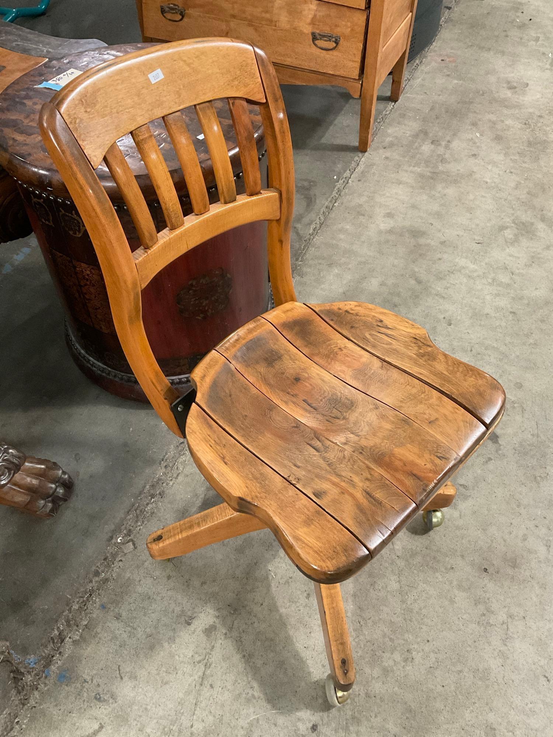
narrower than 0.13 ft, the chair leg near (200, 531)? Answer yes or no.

no

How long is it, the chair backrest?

2 ft or so.

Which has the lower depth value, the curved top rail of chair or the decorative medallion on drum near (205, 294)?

The curved top rail of chair, it seems.

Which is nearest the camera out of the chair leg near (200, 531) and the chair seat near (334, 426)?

It looks like the chair seat is nearer.

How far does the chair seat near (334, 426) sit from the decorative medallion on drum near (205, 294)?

That's roughly 2 ft.

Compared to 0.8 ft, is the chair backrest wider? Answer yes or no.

yes

